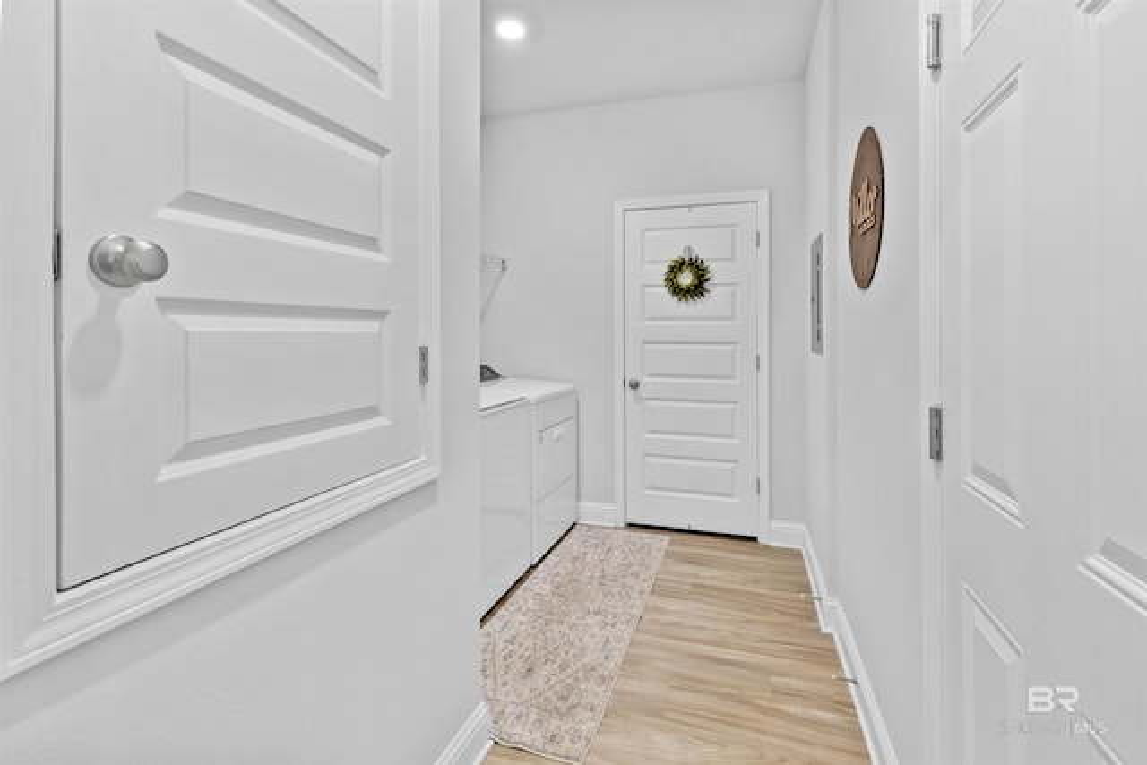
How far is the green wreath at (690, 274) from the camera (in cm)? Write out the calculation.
Opposite edges: (670, 261), (706, 296)
True span: about 30.2 cm
Span in the image = sqrt((706 - 670)^2 + (296 - 261)^2) = 50 px
Focal length: about 580 px
Depth = focal length * true span / span in the image = 580 * 30.2 / 50 = 350.3 cm
